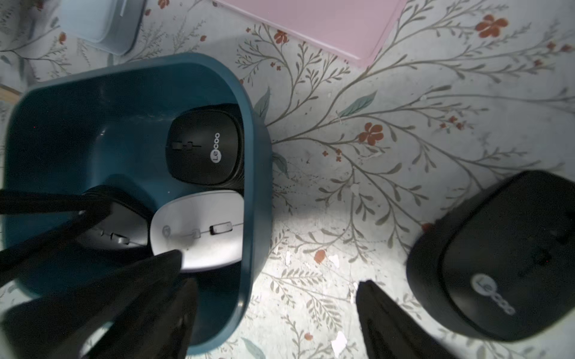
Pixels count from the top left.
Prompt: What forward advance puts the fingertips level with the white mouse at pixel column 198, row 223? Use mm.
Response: Close to 49 mm.

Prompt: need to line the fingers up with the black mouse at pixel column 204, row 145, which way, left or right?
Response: I'd say left.

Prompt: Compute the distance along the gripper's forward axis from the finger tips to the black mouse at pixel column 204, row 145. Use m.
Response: I'd say 0.074 m.

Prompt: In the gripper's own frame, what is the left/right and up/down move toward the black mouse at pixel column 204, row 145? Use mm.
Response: It's 54 mm to the left and 42 mm up.

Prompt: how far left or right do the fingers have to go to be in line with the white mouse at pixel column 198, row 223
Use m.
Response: 0.057 m to the left or so.

